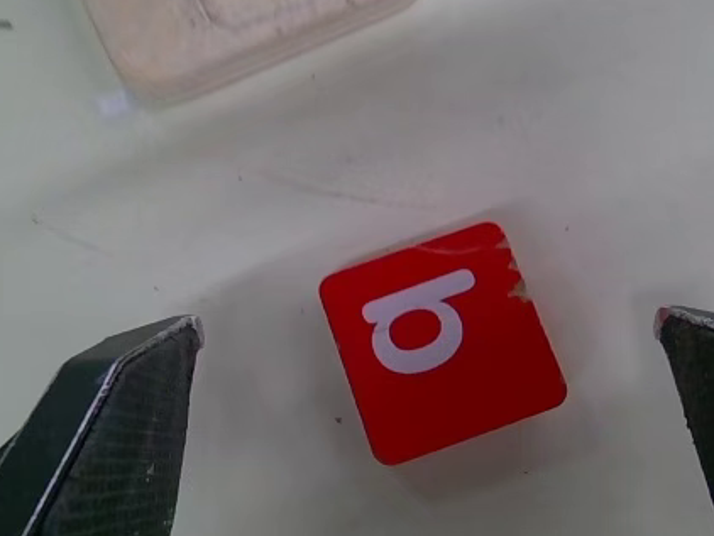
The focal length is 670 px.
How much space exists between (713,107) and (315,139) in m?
0.07

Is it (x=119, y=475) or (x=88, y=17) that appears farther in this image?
(x=88, y=17)

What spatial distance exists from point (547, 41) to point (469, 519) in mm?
85

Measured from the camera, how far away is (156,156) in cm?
12.0

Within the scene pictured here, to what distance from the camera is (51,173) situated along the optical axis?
12.1cm

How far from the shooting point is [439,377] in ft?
0.32

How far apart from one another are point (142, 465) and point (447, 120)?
7.7 centimetres

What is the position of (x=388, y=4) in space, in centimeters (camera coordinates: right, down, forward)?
(0.6, -4.9, 12.5)

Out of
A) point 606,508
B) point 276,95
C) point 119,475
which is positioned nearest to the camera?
point 119,475

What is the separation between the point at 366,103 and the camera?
121mm

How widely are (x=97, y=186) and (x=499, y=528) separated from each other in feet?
0.29

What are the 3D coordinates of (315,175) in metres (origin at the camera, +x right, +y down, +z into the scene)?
(-0.007, -0.016, 0.118)

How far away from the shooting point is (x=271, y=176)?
0.390 feet

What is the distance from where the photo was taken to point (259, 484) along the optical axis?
10.3 centimetres

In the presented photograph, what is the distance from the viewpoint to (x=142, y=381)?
0.08 m

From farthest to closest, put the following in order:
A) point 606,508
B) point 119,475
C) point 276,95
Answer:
point 276,95
point 606,508
point 119,475

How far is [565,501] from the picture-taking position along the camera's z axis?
0.10 meters

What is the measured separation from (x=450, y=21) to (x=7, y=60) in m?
0.08

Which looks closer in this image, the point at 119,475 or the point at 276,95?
the point at 119,475

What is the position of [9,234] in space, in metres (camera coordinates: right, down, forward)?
(-0.061, -0.006, 0.118)

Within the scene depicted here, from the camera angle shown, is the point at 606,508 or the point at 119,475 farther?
the point at 606,508

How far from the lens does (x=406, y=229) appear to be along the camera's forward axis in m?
0.12

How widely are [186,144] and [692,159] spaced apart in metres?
0.09
